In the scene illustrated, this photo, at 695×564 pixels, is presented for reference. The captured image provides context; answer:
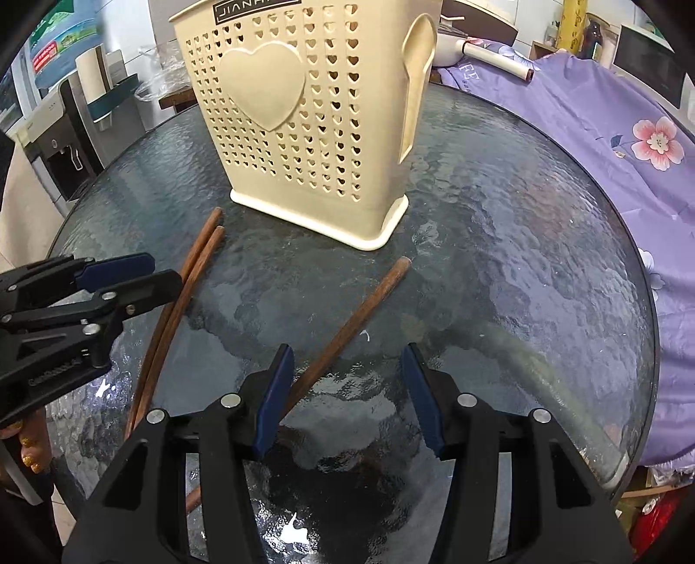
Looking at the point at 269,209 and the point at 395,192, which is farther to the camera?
the point at 269,209

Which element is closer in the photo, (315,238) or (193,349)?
(193,349)

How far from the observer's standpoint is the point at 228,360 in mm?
127

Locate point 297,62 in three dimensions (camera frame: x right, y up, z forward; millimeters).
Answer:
(-20, 89, 81)

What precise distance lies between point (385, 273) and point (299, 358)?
0.226 feet

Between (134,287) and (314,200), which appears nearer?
(134,287)

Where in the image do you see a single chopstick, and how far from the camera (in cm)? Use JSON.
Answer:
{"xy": [352, 329], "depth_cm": 13.5}

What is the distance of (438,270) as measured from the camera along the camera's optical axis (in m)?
0.158

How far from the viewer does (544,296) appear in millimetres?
146

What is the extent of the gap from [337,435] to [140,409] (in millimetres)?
111

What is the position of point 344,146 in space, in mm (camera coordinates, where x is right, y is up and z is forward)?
(-1, 61, 112)

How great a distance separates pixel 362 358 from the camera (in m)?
0.129

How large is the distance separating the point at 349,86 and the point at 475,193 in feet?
0.525

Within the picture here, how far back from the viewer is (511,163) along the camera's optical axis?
237 millimetres

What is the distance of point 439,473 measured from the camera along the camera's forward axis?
95 millimetres

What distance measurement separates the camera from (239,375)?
0.403 ft

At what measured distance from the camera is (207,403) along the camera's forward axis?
4.47 inches

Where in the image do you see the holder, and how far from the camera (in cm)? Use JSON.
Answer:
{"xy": [304, 130], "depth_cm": 11.3}

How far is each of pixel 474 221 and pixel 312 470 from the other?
0.626ft
